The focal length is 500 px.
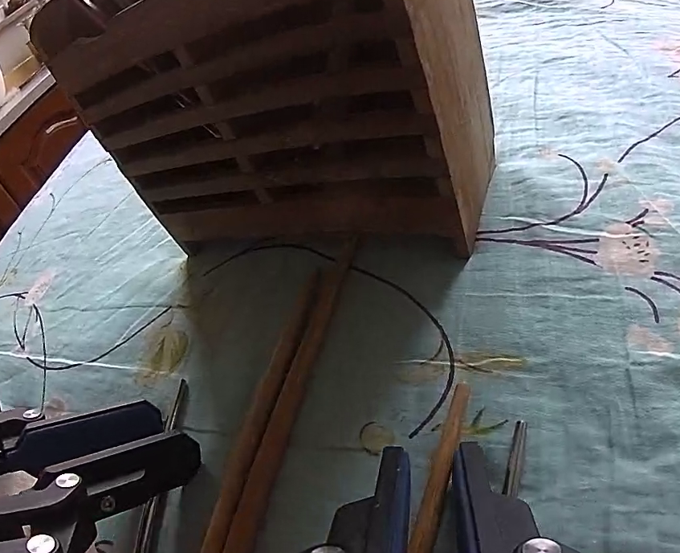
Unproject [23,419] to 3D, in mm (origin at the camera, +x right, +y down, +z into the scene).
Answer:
(-117, 46, 147)

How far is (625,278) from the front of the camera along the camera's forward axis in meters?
0.14

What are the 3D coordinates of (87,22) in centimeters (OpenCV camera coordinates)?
(-10.5, -10.3, 16.2)

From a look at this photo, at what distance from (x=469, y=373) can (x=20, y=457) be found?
0.483ft

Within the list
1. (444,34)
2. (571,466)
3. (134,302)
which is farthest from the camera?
(134,302)

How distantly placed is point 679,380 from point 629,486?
3.4 cm

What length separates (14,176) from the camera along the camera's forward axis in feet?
3.06

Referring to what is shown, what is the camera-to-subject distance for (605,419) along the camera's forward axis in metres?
0.11

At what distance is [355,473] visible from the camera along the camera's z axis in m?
0.13

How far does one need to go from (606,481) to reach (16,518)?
148 mm

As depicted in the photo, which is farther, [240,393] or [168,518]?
[240,393]

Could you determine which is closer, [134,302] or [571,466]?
[571,466]

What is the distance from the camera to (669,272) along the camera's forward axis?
0.13 m

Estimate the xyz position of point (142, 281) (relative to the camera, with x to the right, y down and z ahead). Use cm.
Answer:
(-9.9, 0.1, 23.5)

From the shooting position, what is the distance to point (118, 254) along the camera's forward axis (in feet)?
0.87

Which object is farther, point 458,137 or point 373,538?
point 458,137

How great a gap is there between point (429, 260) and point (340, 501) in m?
0.09

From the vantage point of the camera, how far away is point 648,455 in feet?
0.33

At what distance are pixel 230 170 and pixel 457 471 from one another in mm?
132

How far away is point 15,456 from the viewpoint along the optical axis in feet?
0.42

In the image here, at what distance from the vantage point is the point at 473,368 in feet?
0.45

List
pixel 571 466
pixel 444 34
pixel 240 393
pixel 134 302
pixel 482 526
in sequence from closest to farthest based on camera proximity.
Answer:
pixel 482 526, pixel 571 466, pixel 444 34, pixel 240 393, pixel 134 302

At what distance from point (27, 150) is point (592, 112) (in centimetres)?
116.1
